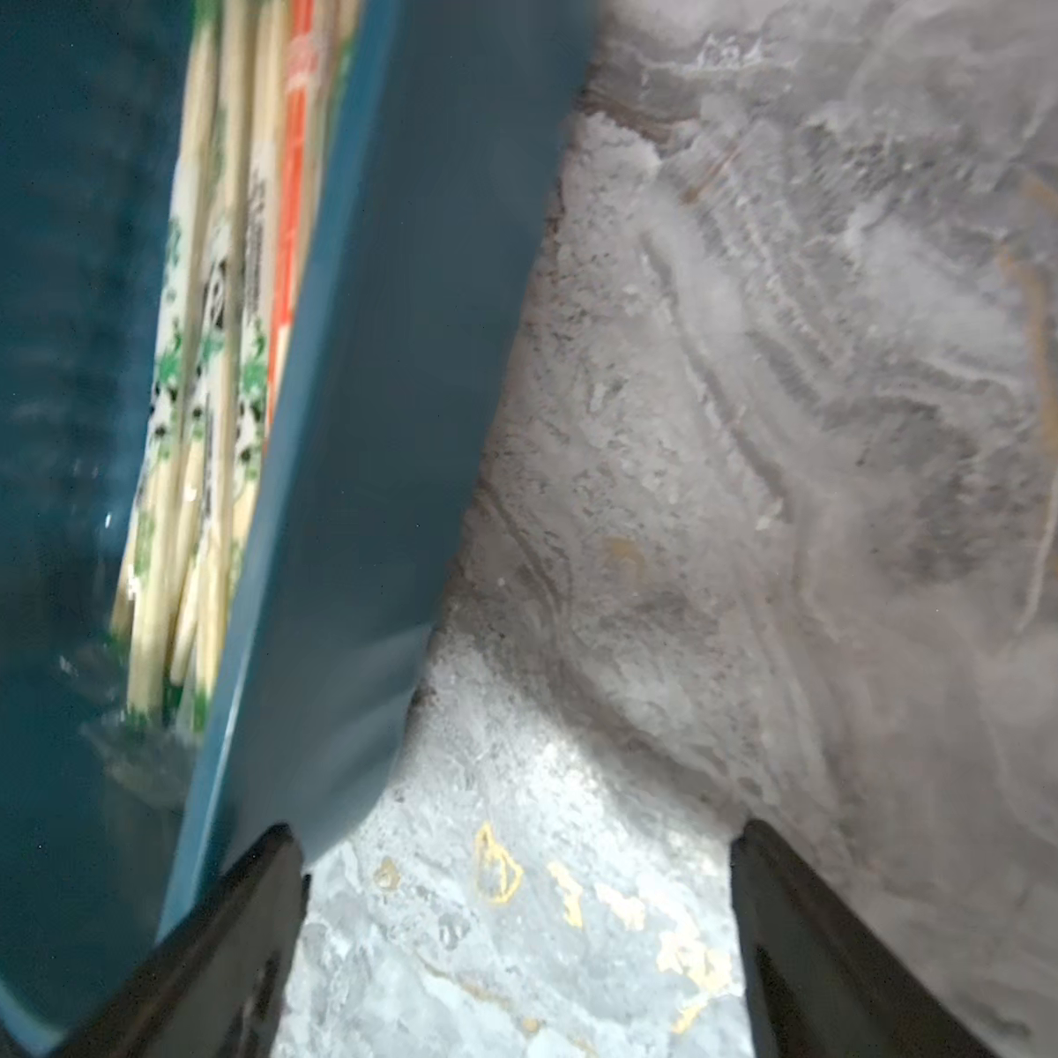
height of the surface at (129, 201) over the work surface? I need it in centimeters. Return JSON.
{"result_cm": 1.6}
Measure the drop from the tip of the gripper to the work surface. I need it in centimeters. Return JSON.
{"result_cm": 3.1}
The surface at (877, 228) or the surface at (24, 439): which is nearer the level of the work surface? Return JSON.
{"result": "surface at (877, 228)"}
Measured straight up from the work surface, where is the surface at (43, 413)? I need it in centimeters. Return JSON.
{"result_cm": 2.6}
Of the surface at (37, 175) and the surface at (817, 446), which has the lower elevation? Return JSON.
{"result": "surface at (817, 446)"}
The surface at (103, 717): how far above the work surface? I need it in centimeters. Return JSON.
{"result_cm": 2.0}
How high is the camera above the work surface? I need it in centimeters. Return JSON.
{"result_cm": 11.5}
